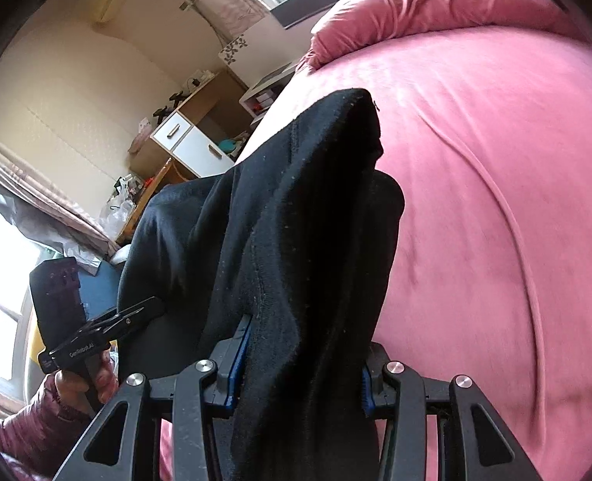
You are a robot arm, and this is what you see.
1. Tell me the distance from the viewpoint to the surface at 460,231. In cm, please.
~16.7 centimetres.
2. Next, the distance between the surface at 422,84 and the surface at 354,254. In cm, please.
~41.2 centimetres.
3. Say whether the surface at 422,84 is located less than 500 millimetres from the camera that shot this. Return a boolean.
True
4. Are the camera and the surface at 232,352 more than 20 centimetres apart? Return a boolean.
False
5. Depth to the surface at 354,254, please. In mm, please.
~95 millimetres.
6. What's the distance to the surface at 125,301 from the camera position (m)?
~0.185 metres.
